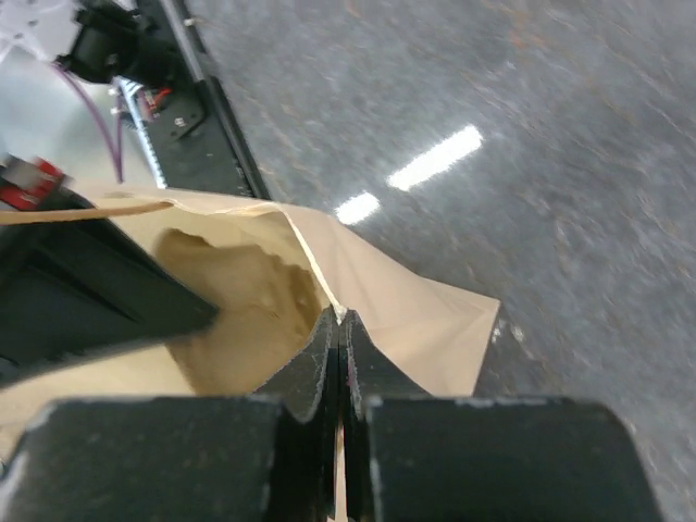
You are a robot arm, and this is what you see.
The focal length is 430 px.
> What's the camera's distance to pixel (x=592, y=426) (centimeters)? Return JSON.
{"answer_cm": 3.3}
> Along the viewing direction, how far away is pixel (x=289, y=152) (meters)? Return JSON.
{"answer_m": 0.488}
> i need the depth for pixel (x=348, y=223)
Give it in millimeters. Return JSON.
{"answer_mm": 458}
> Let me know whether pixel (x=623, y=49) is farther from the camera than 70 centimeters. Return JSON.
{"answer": false}
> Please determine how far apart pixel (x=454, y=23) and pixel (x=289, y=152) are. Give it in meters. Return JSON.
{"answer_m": 0.214}
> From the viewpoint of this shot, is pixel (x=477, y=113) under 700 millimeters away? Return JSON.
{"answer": true}
